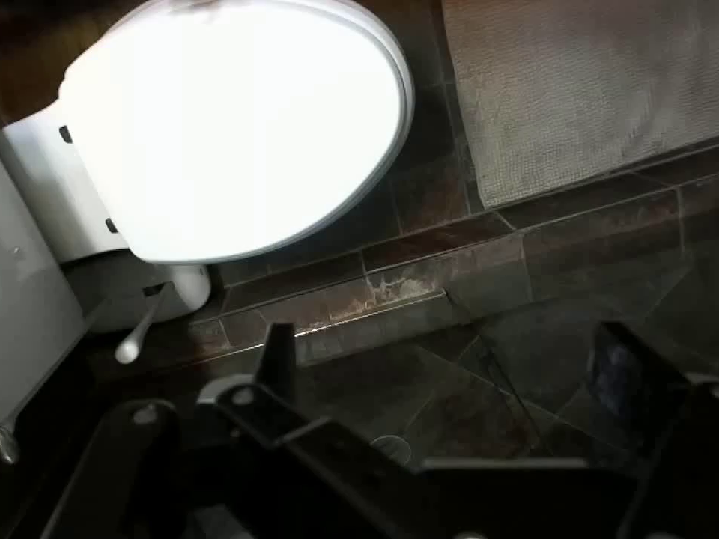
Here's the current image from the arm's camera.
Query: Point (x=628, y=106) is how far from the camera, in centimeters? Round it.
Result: 117 centimeters
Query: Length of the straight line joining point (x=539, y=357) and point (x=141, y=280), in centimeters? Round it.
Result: 87 centimeters
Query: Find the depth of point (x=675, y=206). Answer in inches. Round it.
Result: 43 inches
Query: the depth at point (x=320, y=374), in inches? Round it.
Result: 49 inches
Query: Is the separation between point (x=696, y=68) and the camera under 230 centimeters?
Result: Yes
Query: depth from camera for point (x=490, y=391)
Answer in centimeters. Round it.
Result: 128 centimeters
